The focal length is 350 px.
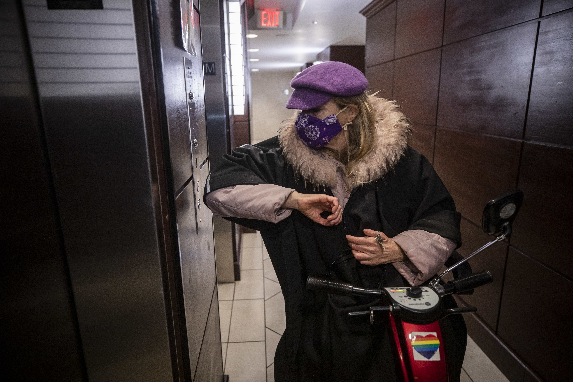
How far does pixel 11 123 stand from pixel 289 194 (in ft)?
2.59

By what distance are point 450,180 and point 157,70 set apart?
90.2 inches

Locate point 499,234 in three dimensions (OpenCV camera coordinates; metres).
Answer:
(0.95, 0.19, 1.54)

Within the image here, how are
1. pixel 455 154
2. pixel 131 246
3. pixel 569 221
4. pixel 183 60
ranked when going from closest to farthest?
1. pixel 131 246
2. pixel 183 60
3. pixel 569 221
4. pixel 455 154

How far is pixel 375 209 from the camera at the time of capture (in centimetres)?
131

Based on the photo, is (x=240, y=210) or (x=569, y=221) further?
(x=569, y=221)

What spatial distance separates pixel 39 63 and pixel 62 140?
7.1 inches

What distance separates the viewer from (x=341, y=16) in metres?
5.06

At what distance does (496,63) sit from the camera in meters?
2.06

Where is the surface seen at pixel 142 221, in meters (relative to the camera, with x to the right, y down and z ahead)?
(-0.38, 0.08, 0.93)

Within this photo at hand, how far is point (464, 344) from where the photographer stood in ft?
4.34

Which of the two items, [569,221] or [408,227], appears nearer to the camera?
[408,227]

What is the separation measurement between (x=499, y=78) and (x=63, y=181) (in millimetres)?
2236

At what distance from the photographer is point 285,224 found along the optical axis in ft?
4.30

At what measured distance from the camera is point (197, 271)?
4.30 ft

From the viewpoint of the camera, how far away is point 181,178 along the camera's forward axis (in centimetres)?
112

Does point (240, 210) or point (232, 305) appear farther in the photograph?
point (232, 305)

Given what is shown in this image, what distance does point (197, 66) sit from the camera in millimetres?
1419

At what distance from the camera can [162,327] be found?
1007mm

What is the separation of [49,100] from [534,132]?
6.85 ft

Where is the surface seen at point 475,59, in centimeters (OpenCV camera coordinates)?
(122, -85, 224)

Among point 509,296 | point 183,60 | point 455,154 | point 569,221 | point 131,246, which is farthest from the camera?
point 455,154

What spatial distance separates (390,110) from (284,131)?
1.48 feet
